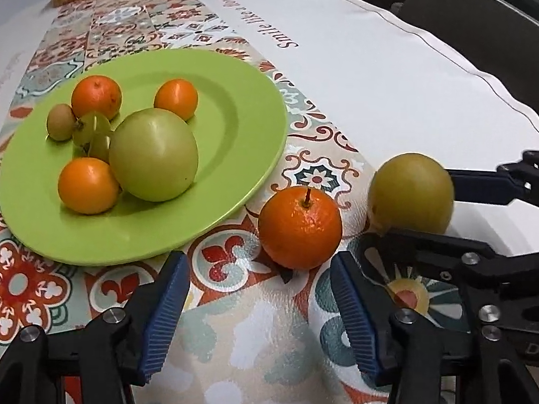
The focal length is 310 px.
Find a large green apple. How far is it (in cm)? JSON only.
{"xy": [152, 148], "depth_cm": 14.4}
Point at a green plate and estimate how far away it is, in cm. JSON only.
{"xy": [238, 125], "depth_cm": 20.6}
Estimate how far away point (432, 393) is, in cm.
4.5
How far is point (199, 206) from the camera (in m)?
0.154
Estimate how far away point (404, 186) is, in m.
0.131
